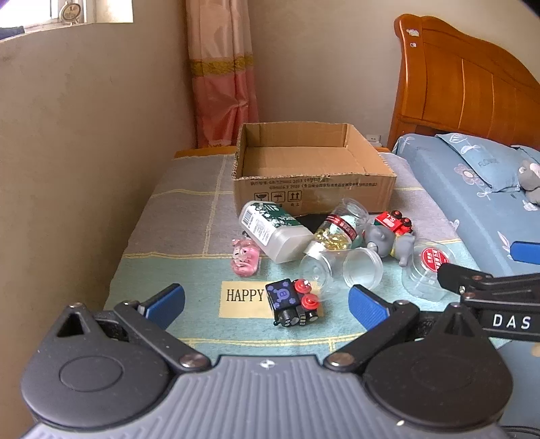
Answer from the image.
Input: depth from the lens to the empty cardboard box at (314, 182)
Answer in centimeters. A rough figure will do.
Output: Around 35 cm
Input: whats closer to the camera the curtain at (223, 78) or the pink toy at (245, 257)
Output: The pink toy
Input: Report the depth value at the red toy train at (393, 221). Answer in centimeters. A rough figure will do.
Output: Around 35 cm
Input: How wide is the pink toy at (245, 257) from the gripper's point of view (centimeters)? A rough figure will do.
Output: Around 4 cm
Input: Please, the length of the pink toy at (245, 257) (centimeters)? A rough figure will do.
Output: Around 5 cm
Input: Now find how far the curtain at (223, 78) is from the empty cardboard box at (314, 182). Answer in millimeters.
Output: Around 633 mm
